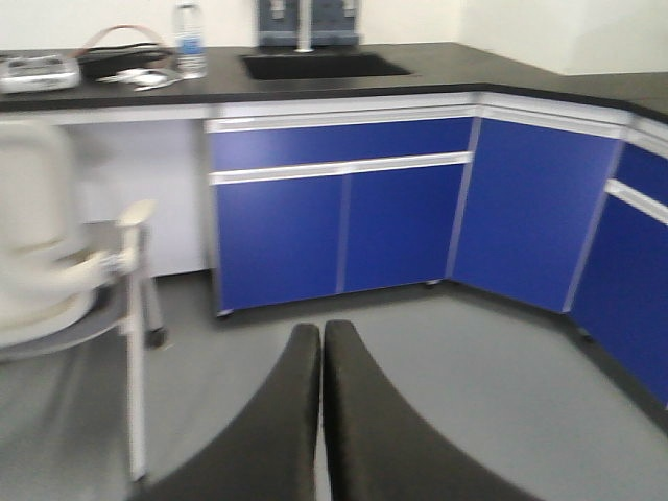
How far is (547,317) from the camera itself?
1.724 metres

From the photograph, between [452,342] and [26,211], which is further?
[452,342]

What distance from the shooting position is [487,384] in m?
1.452

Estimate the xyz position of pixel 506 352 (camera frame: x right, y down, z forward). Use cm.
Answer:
(56.0, 37.8, 157.4)

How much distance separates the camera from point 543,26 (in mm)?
1621

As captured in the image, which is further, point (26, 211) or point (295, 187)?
point (295, 187)

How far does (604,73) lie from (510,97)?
1.278 feet

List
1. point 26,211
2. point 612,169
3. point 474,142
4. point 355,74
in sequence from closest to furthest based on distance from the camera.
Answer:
point 26,211 < point 612,169 < point 474,142 < point 355,74

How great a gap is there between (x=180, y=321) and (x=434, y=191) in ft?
3.016

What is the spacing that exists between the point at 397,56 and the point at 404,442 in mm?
1843

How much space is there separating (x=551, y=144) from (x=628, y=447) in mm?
797

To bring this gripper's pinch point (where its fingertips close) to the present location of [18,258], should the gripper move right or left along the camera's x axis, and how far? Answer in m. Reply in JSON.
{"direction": "left", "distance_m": 0.502}

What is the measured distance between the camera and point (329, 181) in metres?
1.496

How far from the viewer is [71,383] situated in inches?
56.54

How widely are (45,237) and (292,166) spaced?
2.338 feet

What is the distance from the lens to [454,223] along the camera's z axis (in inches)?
66.59

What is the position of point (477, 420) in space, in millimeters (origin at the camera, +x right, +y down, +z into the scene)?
(402, 497, 1343)

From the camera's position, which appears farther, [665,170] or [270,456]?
[665,170]

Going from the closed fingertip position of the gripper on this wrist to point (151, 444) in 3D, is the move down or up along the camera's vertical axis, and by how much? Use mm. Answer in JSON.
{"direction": "down", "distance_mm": 496}

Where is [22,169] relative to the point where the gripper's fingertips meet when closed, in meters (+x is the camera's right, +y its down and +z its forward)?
(-0.462, -0.120, 0.681)

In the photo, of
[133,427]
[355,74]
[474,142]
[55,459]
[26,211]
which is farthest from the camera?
[355,74]

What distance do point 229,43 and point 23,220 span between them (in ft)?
3.921

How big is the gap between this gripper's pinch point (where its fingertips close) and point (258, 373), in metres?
1.425

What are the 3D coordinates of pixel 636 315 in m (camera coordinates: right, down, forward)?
(0.830, 0.232, 1.375)

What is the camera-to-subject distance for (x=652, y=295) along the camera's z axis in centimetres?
131.7

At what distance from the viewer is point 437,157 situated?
155.2 centimetres

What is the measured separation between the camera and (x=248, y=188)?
4.732 feet
